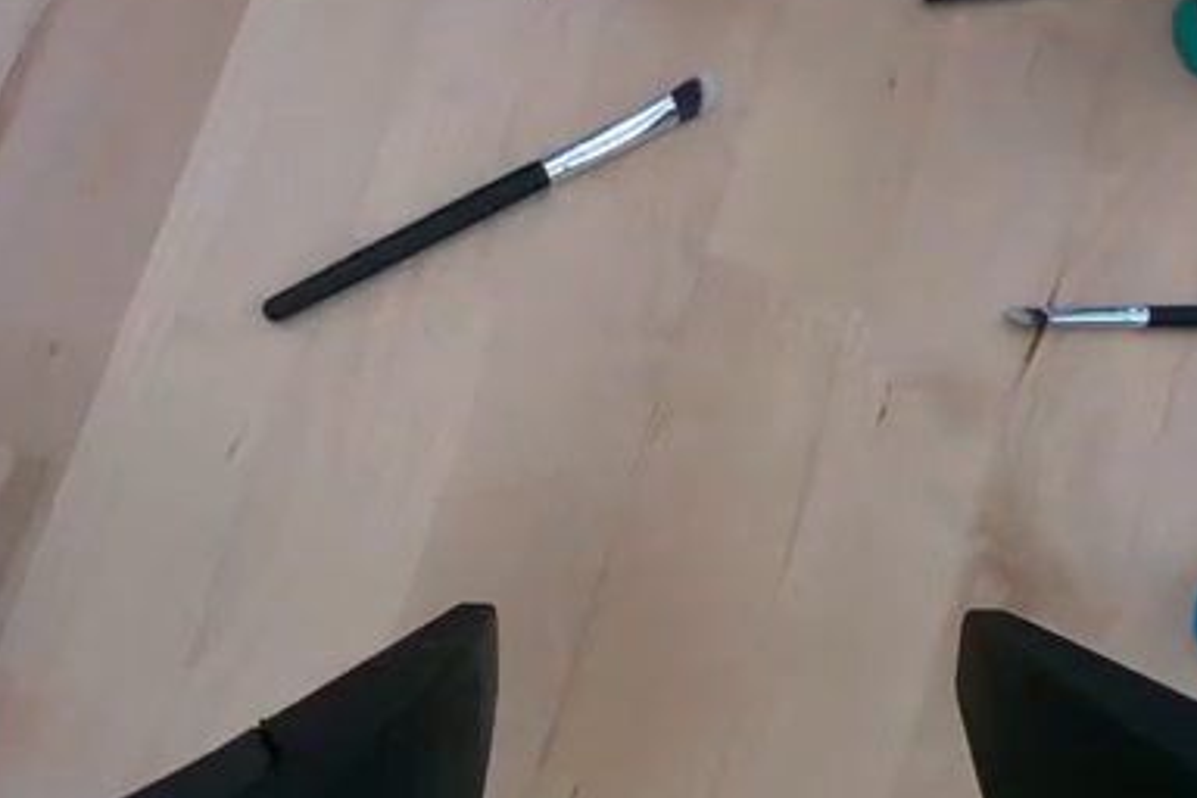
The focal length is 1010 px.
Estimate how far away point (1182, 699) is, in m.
0.083
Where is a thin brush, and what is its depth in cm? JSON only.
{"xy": [690, 101], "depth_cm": 27.8}
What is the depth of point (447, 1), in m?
0.280
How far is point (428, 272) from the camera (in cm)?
27.4
